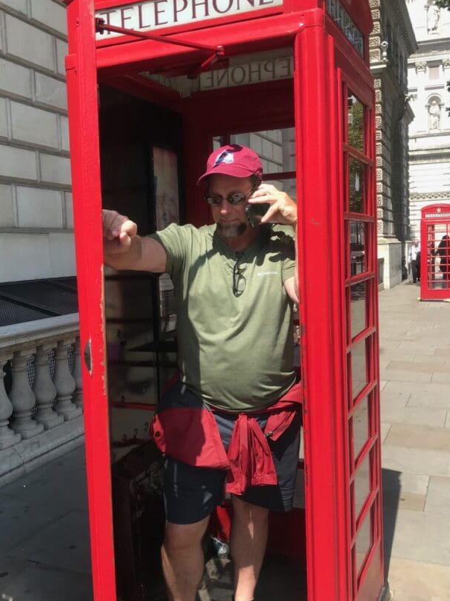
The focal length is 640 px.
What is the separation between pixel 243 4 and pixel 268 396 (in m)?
1.37

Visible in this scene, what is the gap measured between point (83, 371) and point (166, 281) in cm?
132

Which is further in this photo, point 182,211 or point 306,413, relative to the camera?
point 182,211

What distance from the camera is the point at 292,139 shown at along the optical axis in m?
2.97

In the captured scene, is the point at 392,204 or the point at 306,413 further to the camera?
the point at 392,204

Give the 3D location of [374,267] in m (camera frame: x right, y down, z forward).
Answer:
(0.64, -0.14, 2.78)

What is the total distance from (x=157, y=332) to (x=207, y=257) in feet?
2.82

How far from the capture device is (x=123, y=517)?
8.85ft

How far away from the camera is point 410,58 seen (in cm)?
5763

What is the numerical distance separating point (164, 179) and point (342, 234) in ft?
4.39

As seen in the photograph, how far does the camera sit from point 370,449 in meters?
2.82

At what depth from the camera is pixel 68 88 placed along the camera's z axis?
2.16 m

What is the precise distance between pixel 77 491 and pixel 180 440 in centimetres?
231

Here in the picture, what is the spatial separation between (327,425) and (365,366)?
61cm

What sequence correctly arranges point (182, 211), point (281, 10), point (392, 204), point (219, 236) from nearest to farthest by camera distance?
point (281, 10), point (219, 236), point (182, 211), point (392, 204)

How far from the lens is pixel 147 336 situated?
3166 mm

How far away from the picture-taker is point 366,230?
2.64m

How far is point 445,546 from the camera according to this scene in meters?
3.68

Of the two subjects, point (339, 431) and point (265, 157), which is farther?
point (265, 157)

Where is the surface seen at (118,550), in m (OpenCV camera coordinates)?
(-0.45, 1.06, 2.70)

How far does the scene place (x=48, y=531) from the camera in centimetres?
383

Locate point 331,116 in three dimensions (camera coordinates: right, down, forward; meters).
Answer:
(0.34, -0.59, 2.07)

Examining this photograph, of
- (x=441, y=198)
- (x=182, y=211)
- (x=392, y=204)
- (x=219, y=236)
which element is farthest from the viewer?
(x=441, y=198)
